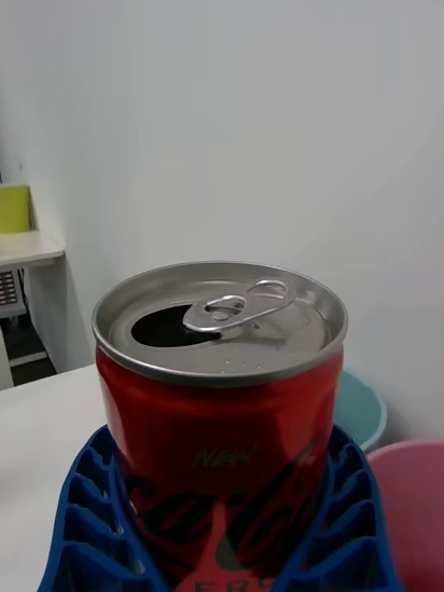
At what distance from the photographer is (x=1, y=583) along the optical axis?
450mm

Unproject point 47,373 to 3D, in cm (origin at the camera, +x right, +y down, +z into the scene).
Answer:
(-106.8, 47.6, 258.8)

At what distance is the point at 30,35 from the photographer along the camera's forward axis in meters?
1.31

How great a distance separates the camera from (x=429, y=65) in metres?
0.29

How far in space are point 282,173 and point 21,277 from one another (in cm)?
330.5

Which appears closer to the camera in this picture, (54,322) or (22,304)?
(54,322)

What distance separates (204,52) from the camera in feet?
1.72

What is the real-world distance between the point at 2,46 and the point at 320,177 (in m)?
1.90

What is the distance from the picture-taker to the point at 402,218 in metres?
0.33

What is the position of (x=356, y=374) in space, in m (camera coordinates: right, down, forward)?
(0.127, 0.074, 0.403)

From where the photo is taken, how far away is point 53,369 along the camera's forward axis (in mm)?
2634

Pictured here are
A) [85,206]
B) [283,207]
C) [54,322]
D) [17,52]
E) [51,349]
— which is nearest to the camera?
[283,207]

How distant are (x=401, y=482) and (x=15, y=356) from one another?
297.0cm

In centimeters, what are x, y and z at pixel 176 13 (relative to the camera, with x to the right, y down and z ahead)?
(-6.3, -38.6, 56.4)

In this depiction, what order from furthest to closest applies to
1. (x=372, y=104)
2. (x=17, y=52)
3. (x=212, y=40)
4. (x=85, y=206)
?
1. (x=17, y=52)
2. (x=85, y=206)
3. (x=212, y=40)
4. (x=372, y=104)

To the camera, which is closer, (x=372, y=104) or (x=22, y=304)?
(x=372, y=104)

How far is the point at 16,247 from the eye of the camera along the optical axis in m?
1.74

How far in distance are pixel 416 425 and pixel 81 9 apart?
3.304ft

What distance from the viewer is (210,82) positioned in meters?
0.53

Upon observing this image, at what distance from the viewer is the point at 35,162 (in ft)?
5.44

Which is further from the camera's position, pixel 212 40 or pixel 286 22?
pixel 212 40

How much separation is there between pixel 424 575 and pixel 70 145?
3.993ft

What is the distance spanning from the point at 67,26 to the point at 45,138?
0.51m
